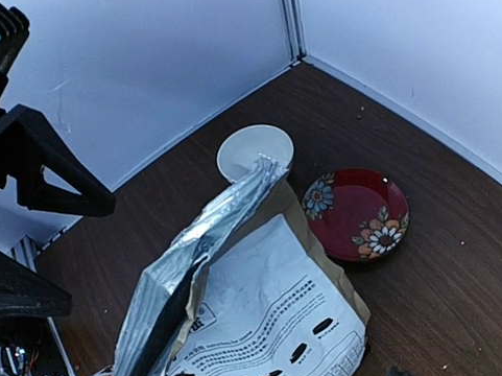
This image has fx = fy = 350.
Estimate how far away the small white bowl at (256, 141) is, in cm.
53.9
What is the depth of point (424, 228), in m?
0.490
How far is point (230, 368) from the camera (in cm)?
21.9
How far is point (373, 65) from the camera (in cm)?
63.2
